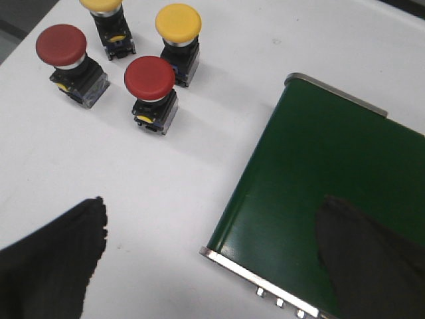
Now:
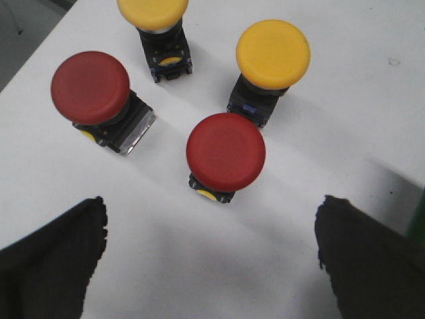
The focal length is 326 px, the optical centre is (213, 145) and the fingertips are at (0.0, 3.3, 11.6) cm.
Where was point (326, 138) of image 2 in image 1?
[232, 91]
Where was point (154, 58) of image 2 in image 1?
[105, 36]
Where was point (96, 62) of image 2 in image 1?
[65, 29]
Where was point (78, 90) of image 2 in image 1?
[53, 44]
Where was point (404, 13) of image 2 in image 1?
[282, 10]
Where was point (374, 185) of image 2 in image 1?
[265, 119]
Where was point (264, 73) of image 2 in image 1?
[173, 33]
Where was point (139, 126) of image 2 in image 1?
[97, 84]
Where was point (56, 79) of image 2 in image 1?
[39, 38]
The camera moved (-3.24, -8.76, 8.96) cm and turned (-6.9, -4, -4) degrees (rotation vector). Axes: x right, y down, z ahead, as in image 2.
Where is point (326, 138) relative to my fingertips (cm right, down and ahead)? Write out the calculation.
In image 1: (232, 91)
Lens distortion: small
Corrected for the turn = (232, 91) rotated by (6.9, 4, 4) degrees = (261, 51)
Disparity in y = 51 - 138 = -87 px
Pixels from centre = 51 - 145 = -94 px
Depth = (focal length * move down - pixels from centre * move ahead) / disparity = (326 * (-8.76) - (-94) * 8.96) / (-87) = (-2855.76 - (-842.24)) / (-87) = -2013.52 / (-87) = 23.1 cm
Right of the camera = (x - centre x) * depth / focal length = (326 - 213) * 23.1 / 326 = 8.0 cm
Down from the camera = (y - centre y) * depth / focal length = (138 - 145) * 23.1 / 326 = -0.5 cm
Offset = (right, down, depth) - fingertips = (8.0, -0.5, 23.1) - (0.0, 3.3, 11.6) = (8.0, -3.8, 11.5) cm
Between the fingers? no
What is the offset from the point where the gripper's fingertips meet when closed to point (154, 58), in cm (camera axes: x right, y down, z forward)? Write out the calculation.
In image 1: (105, 36)
Lens distortion: small
Corrected for the turn = (105, 36) rotated by (6.9, 4, 4) degrees = (134, -14)
Disparity in y = -14 - 58 = -72 px
Pixels from centre = -14 - 145 = -159 px
Depth = (focal length * move down - pixels from centre * move ahead) / disparity = (326 * (-8.76) - (-159) * 8.96) / (-72) = (-2855.76 - (-1424.64)) / (-72) = -1431.12 / (-72) = 19.9 cm
Right of the camera = (x - centre x) * depth / focal length = (154 - 213) * 19.9 / 326 = -3.6 cm
Down from the camera = (y - centre y) * depth / focal length = (58 - 145) * 19.9 / 326 = -5.3 cm
Offset = (right, down, depth) - fingertips = (-3.6, -5.3, 19.9) - (0.0, 3.3, 11.6) = (-3.6, -8.6, 8.3) cm
Between the fingers? no
